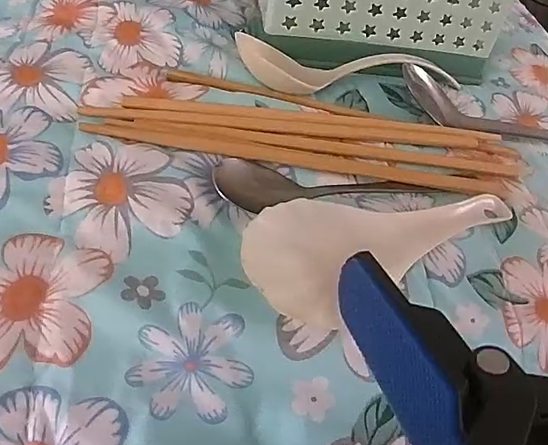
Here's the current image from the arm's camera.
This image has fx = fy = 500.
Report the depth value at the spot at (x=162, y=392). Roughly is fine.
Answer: Approximately 7 in.
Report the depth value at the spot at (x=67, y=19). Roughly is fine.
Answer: Approximately 11 in.
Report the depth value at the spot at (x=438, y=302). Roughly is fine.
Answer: Approximately 9 in.
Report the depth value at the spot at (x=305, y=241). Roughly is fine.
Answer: Approximately 9 in.
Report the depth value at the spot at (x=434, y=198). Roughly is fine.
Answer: Approximately 11 in.
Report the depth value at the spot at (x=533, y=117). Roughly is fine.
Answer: Approximately 13 in.
